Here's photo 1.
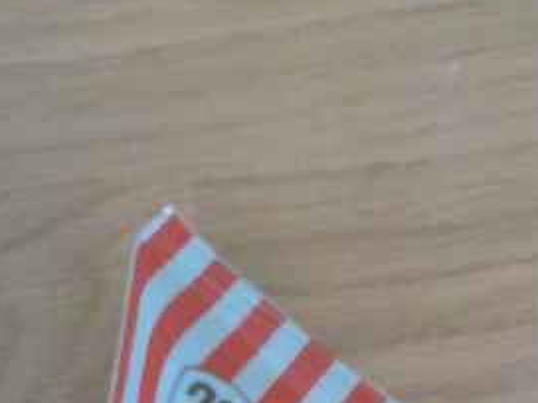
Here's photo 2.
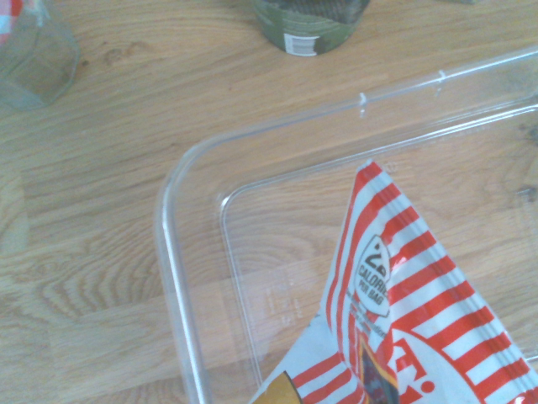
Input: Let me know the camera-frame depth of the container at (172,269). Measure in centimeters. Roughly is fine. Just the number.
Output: 33
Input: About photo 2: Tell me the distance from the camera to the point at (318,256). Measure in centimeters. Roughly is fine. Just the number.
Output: 32
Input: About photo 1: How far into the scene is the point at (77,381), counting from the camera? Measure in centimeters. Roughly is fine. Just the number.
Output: 19
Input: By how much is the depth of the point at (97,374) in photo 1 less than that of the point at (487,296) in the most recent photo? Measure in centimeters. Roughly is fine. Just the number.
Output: 12
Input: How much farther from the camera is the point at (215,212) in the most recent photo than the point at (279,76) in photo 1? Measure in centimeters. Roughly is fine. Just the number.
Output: 13
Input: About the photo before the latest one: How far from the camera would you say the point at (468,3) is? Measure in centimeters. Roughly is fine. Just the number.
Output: 21
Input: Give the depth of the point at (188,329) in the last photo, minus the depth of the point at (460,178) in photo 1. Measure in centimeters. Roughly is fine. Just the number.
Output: 12
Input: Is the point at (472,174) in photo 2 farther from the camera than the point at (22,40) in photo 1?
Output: Yes.
